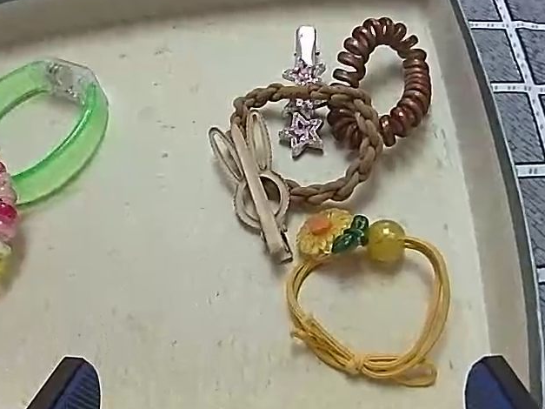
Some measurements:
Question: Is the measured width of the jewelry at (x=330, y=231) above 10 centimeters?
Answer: no

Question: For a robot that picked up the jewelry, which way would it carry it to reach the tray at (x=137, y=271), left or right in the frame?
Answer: left

